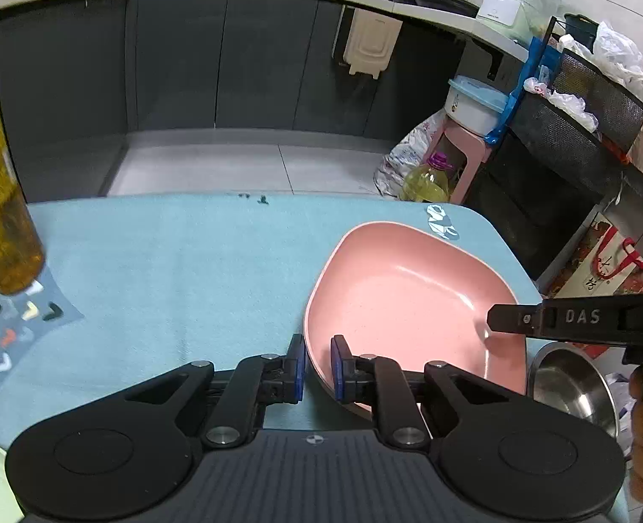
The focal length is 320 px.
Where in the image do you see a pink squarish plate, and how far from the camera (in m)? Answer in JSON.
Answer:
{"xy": [404, 297], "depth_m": 0.216}

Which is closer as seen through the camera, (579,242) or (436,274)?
(436,274)

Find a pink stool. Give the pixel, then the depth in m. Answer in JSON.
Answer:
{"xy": [467, 154], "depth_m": 0.912}

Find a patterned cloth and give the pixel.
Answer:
(14,324)

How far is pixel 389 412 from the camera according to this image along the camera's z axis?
0.069 metres

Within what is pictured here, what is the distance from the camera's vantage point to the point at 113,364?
0.146 meters

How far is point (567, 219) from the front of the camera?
71.7 centimetres

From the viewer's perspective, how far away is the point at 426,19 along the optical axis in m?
0.833

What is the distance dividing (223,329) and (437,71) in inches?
61.25

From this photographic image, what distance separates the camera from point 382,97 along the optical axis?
1323mm

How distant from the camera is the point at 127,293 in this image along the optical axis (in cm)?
18.0

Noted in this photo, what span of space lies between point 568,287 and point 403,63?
3.707 feet

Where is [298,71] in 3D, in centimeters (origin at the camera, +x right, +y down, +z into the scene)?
(-9.3, -79.7, 116.1)

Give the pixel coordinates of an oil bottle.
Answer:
(1, 221)

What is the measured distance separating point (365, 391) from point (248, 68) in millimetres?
1337

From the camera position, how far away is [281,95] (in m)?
1.231

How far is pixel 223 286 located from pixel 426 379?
148 mm

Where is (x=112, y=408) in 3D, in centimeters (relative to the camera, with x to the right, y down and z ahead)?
(-5.0, 3.5, 5.9)

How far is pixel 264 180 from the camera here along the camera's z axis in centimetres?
124.4

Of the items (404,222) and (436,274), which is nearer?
(436,274)

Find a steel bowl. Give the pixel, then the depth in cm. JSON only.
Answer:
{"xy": [569, 386], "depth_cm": 19.2}

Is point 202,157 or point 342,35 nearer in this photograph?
point 342,35
